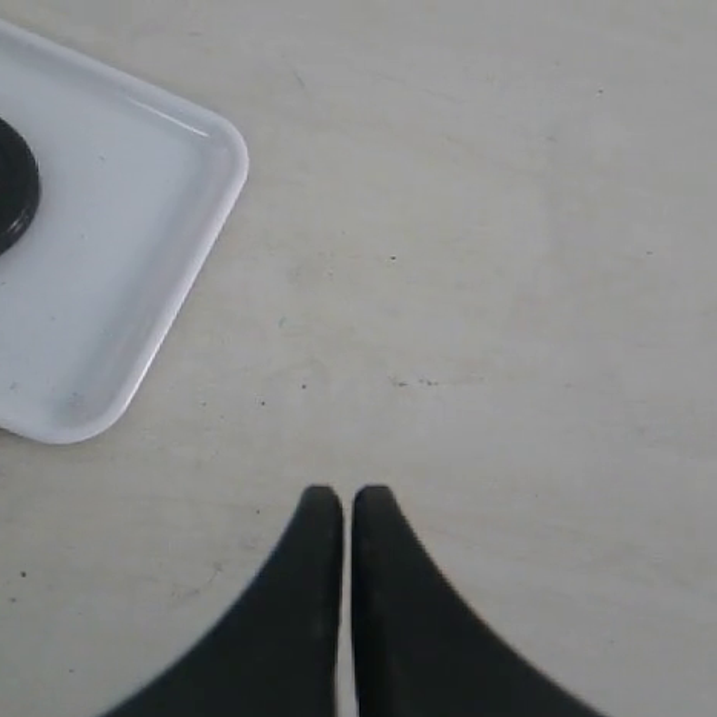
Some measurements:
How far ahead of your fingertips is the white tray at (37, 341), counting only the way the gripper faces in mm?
235 millimeters
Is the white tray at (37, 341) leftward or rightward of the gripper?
left
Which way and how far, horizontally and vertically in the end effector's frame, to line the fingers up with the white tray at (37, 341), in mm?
149 millimeters to the left, 55 millimeters down
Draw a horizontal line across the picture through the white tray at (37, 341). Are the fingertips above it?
no
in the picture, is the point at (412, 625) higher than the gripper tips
no
